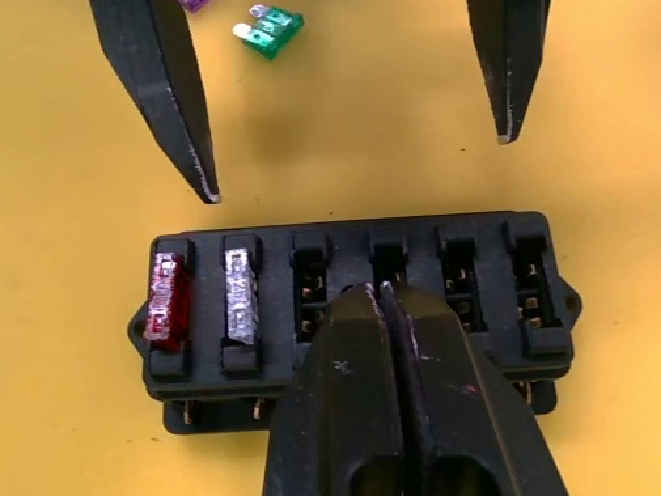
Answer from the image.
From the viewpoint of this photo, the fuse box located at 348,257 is 11.2 centimetres away.
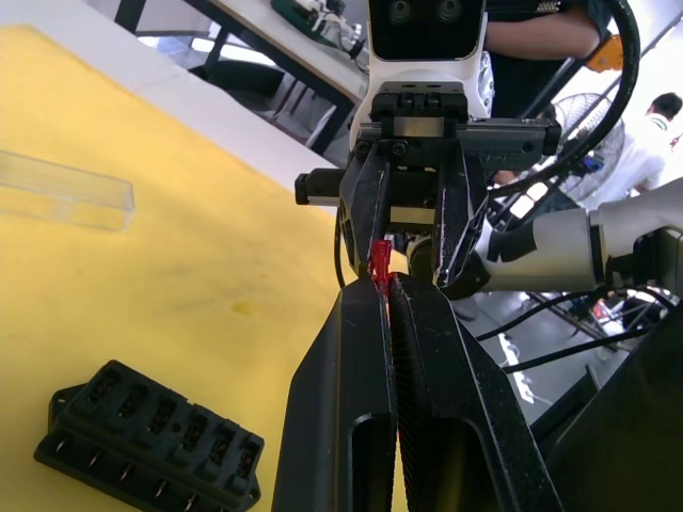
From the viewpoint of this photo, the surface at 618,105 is 16.6 centimetres away.
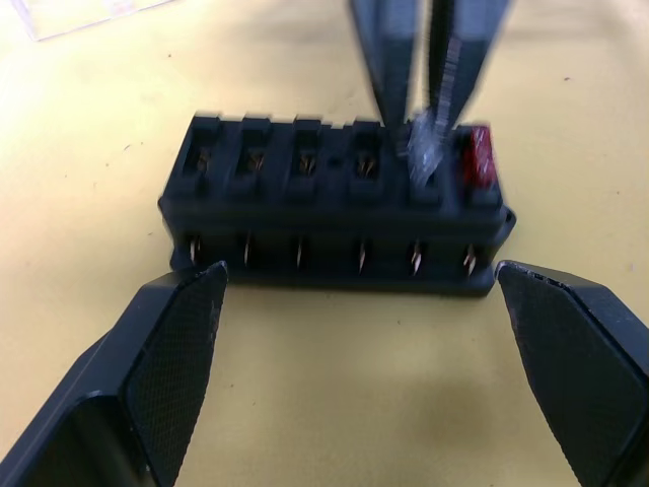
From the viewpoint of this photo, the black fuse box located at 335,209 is 10.4 centimetres away.
